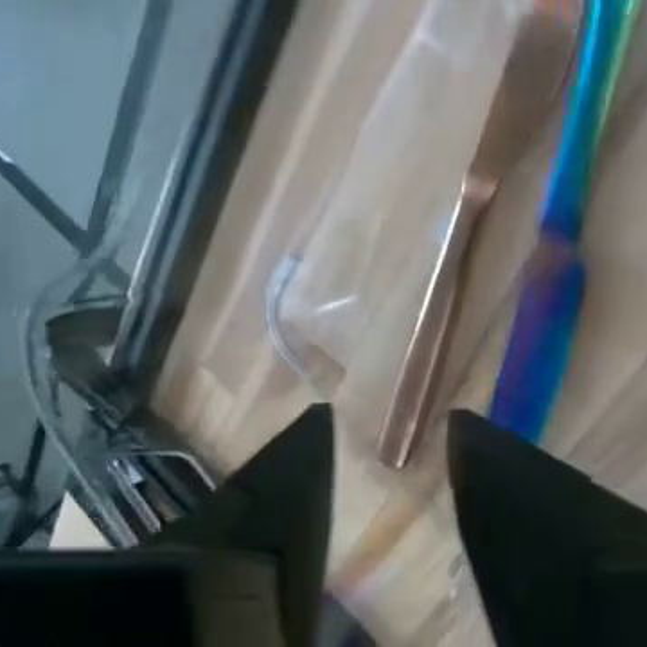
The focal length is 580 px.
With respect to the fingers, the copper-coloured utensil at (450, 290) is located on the right.
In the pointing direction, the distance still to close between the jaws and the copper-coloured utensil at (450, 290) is 0.110 metres.
